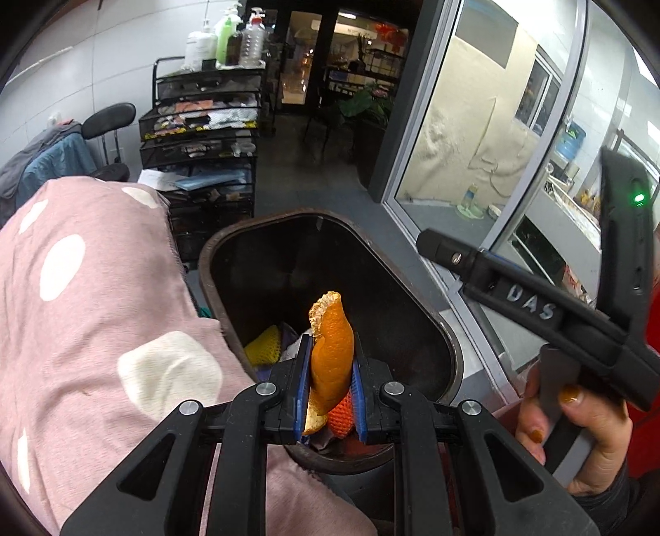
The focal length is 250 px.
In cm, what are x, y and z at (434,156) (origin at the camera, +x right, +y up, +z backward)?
(67.9, 78.9, -143.3)

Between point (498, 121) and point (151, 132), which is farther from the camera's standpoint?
point (498, 121)

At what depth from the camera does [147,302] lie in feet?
0.538

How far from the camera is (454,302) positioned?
1.143 metres

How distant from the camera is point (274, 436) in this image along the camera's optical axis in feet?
0.206

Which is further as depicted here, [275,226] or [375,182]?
[375,182]

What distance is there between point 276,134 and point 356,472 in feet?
10.143

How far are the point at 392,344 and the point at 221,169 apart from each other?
2.325 feet

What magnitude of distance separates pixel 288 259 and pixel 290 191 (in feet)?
4.686

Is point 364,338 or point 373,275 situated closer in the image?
point 373,275

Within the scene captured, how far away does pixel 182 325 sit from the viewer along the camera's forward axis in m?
0.159

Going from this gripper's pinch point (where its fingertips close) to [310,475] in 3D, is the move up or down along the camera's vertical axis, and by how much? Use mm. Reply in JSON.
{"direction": "down", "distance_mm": 110}

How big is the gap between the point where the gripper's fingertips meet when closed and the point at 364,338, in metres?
0.270

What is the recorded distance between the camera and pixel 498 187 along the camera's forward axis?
180.7cm

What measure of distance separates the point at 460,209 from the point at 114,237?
7.026ft

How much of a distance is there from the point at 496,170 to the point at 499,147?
0.233 metres

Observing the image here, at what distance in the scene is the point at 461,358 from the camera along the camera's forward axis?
23.7 centimetres

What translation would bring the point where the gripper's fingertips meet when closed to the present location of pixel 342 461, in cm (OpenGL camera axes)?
(0.9, -10.4, -2.3)

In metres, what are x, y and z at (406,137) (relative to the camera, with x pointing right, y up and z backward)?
(0.450, 0.826, -1.297)

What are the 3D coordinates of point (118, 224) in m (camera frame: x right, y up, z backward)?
(-0.223, 0.055, -0.192)

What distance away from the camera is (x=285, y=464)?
141 millimetres

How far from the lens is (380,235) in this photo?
1.454 metres

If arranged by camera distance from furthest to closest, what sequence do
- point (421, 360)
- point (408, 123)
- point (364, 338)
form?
point (408, 123) → point (364, 338) → point (421, 360)

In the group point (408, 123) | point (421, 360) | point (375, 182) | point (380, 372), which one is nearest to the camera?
point (380, 372)

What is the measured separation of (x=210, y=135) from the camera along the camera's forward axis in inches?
20.28

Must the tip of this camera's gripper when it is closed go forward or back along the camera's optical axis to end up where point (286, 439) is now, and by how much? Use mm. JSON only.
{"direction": "back", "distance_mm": 67}

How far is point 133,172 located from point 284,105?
3143 millimetres
